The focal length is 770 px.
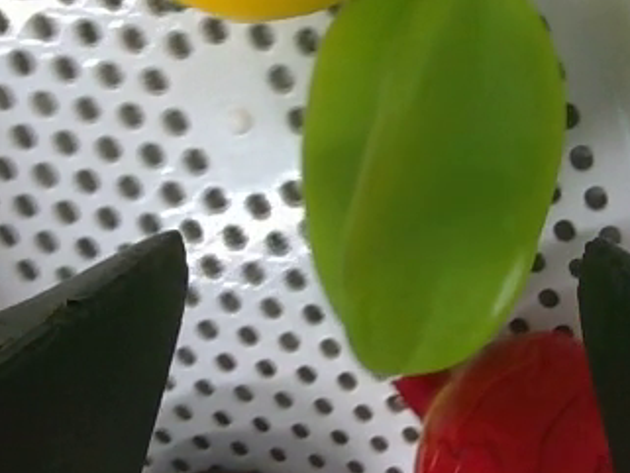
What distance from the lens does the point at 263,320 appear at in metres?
0.230

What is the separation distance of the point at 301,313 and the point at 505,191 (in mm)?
88

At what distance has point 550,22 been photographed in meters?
0.179

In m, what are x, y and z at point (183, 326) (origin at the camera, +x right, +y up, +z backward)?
(-0.038, -0.026, -0.236)

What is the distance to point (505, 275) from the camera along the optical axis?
0.540 feet

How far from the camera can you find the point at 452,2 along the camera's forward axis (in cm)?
14.6

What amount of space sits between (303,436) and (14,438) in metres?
0.159

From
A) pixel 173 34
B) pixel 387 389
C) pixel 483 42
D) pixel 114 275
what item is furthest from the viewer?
pixel 387 389

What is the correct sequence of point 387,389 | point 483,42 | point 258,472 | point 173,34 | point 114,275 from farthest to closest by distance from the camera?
point 258,472 > point 387,389 > point 173,34 > point 483,42 > point 114,275

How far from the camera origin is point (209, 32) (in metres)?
0.197

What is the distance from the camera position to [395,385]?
0.720ft

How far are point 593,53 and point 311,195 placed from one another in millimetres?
77

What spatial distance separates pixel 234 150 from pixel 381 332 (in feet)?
0.229

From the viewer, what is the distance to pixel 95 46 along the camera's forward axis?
205 mm

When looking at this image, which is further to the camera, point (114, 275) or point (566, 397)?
point (566, 397)

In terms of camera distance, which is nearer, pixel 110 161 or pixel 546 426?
pixel 546 426

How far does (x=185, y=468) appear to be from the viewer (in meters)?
0.259

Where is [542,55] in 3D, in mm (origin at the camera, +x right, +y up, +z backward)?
(46, 37, -151)

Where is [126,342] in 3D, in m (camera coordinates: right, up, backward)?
(-0.029, -0.016, -0.126)

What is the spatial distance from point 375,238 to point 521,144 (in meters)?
0.035

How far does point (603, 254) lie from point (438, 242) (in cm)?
3.8

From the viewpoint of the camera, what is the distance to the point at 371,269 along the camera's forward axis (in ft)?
0.517
